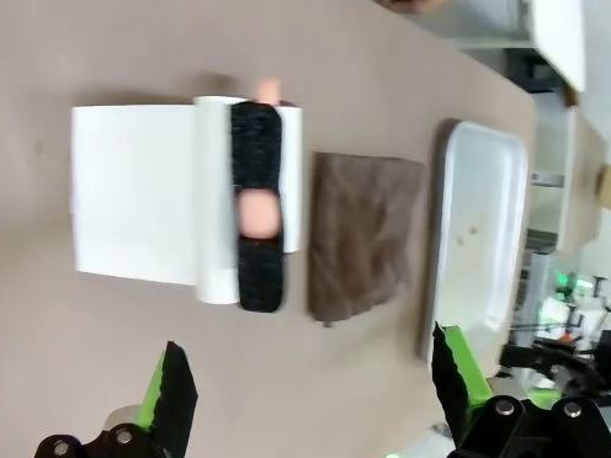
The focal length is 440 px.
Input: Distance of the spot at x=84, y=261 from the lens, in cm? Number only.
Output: 25.6
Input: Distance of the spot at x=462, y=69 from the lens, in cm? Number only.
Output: 58.1
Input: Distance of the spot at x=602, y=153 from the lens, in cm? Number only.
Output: 242.1
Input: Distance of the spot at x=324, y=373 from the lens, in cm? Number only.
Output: 45.5
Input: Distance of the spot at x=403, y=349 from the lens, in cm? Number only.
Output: 57.0
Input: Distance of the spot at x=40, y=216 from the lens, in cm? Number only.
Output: 23.5
